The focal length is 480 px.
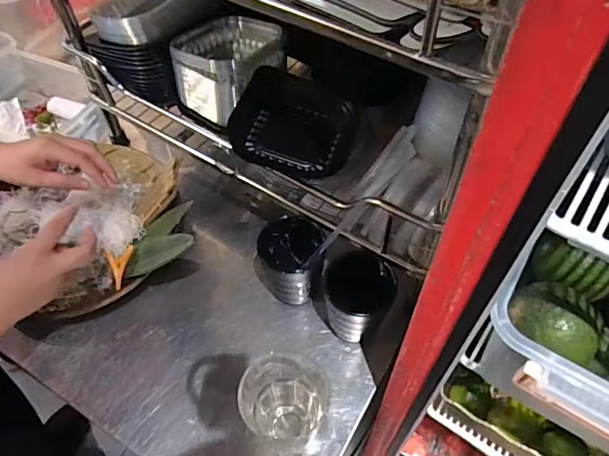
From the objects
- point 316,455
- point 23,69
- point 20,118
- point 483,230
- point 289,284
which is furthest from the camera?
point 23,69

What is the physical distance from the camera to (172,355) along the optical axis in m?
0.594

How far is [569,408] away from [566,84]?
0.304m

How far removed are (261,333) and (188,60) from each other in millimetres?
357

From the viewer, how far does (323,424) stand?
541 millimetres

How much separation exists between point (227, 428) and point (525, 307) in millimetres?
344

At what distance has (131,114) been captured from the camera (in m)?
0.690

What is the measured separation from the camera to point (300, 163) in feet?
1.781

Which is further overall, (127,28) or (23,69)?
(23,69)

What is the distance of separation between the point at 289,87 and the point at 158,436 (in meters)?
0.440

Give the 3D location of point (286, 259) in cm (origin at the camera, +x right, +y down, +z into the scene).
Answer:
(-2.2, 3.8, 57.7)

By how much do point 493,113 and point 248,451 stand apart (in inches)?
18.04

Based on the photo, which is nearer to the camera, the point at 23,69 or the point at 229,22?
the point at 229,22

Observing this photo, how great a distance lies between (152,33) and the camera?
619mm

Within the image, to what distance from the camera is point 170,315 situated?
2.033 feet

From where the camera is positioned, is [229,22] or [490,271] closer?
[490,271]

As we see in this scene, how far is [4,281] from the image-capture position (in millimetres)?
453

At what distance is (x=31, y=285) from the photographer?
0.462 metres

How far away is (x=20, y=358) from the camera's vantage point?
59.4cm

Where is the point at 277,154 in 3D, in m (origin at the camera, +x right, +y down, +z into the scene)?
(-0.031, -0.084, 0.544)

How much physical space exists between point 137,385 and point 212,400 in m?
0.098

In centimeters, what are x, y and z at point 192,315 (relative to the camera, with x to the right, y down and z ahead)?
(-14.6, 11.4, 62.0)

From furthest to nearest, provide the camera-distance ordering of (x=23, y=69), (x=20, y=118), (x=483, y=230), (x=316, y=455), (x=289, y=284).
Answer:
(x=23, y=69)
(x=20, y=118)
(x=289, y=284)
(x=316, y=455)
(x=483, y=230)
